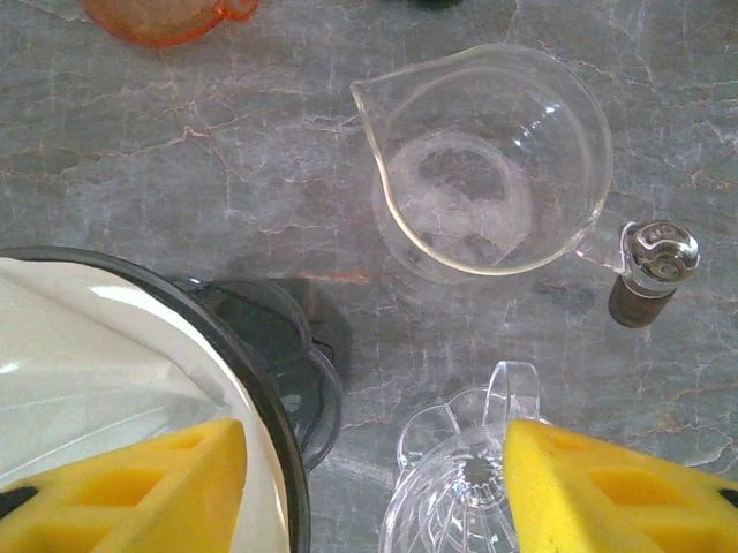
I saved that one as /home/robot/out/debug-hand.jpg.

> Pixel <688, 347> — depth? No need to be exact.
0.25 metres
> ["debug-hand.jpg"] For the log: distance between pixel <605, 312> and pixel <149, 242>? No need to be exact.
0.26 metres
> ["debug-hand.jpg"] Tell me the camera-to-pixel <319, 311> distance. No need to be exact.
0.26 metres
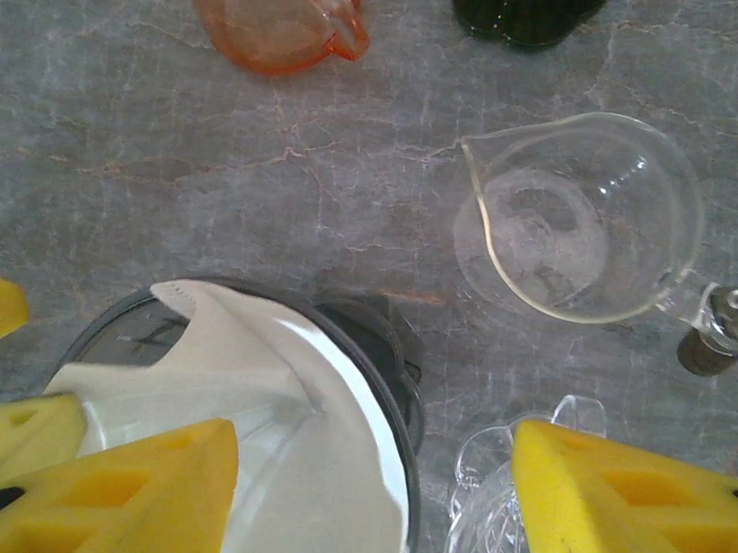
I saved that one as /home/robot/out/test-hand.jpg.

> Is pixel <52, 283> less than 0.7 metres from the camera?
yes
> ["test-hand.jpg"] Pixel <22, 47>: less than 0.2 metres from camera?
no
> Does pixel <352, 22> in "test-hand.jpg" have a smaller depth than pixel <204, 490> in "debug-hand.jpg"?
no
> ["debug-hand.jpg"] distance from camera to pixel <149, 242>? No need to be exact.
0.26 metres
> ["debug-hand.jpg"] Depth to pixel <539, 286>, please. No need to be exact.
0.25 metres
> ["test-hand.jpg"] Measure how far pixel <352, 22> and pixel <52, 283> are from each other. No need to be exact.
0.27 metres
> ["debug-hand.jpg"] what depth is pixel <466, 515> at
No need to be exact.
0.25 metres
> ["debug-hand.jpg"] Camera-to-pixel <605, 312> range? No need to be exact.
0.25 metres
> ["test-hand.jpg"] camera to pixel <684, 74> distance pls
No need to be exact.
0.26 metres
